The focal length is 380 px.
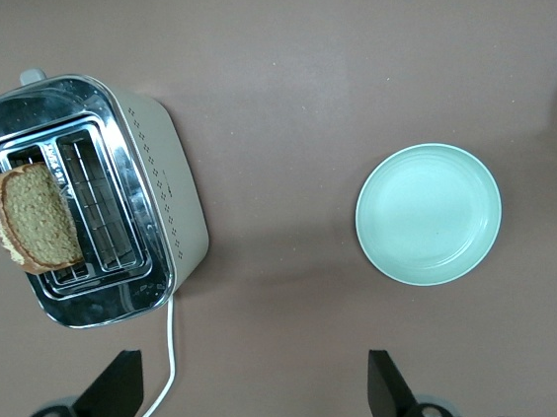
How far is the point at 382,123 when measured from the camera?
20.88 inches

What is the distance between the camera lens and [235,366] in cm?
59.4

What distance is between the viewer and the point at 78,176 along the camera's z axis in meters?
0.39

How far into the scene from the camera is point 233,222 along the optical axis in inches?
22.03

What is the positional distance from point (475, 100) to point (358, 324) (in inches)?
14.26

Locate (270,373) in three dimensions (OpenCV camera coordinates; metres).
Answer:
(-0.013, 0.258, 0.593)

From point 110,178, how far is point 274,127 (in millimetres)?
244

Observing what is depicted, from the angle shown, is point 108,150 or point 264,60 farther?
point 264,60

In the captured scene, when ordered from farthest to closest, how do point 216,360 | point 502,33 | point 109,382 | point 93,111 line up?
point 216,360 > point 502,33 > point 93,111 > point 109,382

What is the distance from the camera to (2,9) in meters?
0.53

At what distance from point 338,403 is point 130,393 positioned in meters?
0.54

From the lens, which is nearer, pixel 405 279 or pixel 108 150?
pixel 108 150

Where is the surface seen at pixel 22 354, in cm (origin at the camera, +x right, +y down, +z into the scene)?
(-41.0, 23.4, 60.6)

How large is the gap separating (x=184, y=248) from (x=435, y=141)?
367 millimetres

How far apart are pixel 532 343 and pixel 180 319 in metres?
0.54

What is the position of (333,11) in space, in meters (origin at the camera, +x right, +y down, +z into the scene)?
(0.073, -0.264, 0.511)

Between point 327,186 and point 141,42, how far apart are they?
1.068ft

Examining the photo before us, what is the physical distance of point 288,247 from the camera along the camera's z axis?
1.845 ft

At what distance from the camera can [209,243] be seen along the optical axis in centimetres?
56.6

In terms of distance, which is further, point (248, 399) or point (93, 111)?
point (248, 399)

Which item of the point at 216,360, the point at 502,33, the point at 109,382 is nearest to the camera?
the point at 109,382

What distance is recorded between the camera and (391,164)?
1.735 ft

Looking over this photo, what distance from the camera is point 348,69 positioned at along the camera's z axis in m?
0.52
